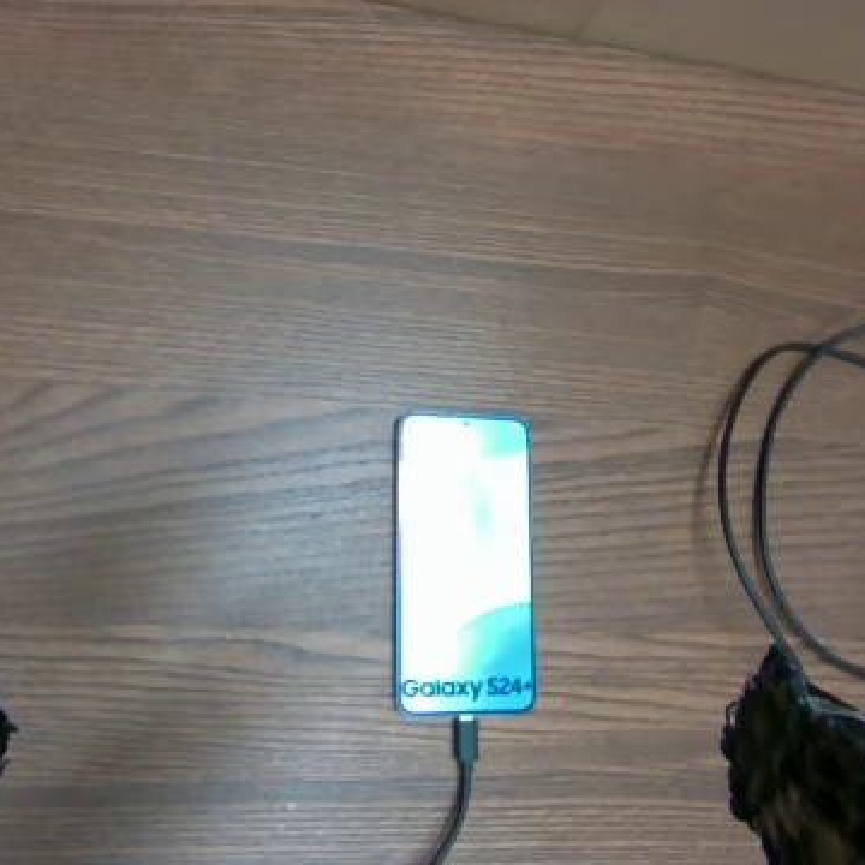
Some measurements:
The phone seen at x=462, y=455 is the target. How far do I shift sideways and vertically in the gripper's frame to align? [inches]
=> 1.7 to the right, 4.9 down
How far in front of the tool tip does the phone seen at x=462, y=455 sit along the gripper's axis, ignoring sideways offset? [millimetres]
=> 306
